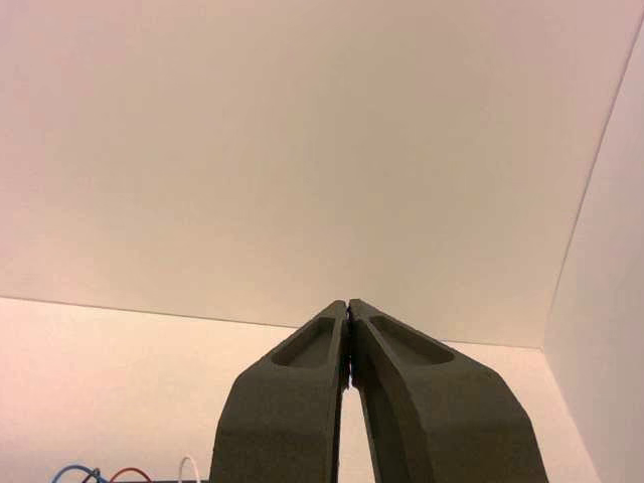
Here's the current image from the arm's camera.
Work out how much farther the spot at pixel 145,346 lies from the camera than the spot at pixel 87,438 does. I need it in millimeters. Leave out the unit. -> 141
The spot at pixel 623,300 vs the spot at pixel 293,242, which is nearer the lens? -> spot at pixel 623,300
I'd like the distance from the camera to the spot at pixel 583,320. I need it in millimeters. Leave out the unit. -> 553
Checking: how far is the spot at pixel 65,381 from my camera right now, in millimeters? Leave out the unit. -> 601
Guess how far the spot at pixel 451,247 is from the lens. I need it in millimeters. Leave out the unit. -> 606
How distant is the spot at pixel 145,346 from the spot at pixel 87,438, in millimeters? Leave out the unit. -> 162
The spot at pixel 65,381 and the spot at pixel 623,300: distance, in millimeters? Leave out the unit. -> 723
